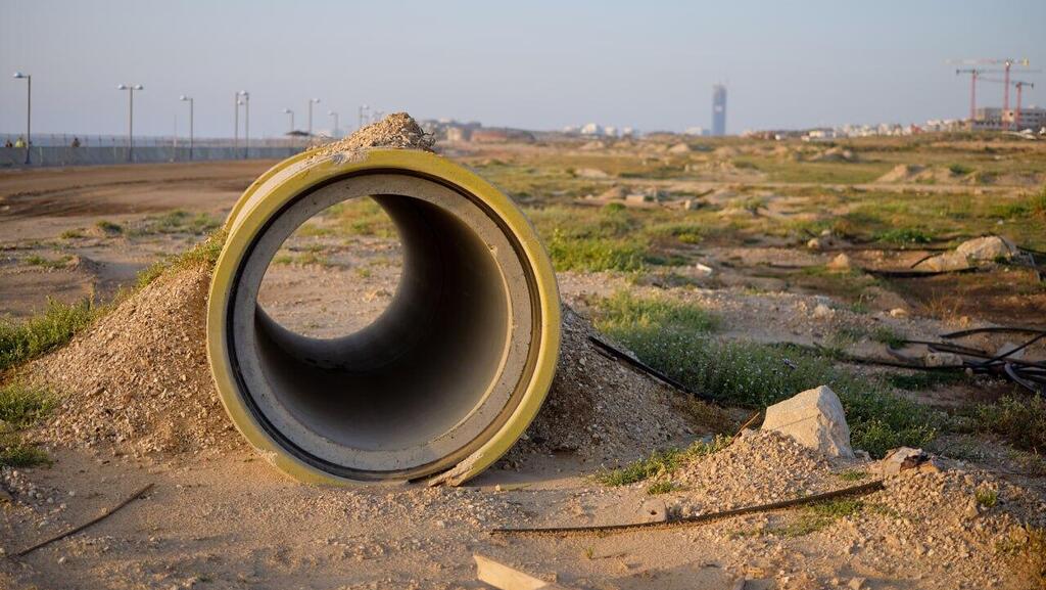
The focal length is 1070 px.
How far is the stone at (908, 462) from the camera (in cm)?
636.9
